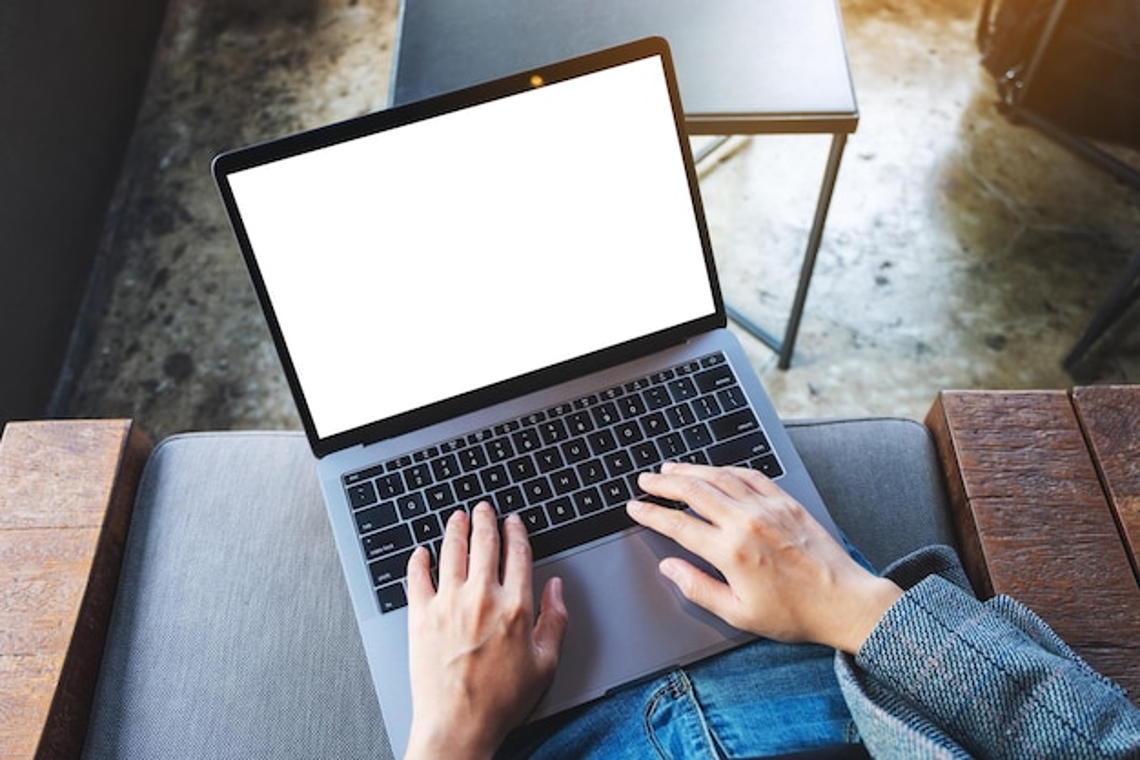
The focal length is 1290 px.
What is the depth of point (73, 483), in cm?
87.7
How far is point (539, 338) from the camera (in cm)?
88.4
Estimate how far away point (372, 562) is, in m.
0.826
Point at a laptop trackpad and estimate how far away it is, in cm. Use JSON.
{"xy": [625, 618], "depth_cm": 81.3}
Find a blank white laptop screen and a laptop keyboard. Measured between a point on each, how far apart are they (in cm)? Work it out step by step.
Blank white laptop screen: at (478, 245), depth ≈ 85.1 cm
Laptop keyboard: at (556, 467), depth ≈ 85.8 cm
Difference across the image ≈ 15.6 cm
Depth difference = 85.8 − 85.1 = 0.7 cm
Straight-line distance = √(difference across the image² + depth difference²) = √(15.6² + 0.7²) = 15.6 cm
